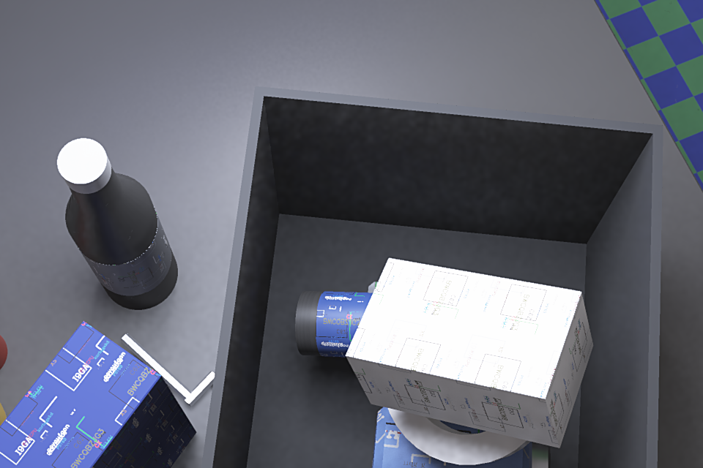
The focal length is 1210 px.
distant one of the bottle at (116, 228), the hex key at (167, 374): The hex key.
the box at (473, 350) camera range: 28in.
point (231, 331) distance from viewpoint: 28in.
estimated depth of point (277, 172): 35in.
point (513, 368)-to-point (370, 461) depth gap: 8in.
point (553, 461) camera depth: 36in.
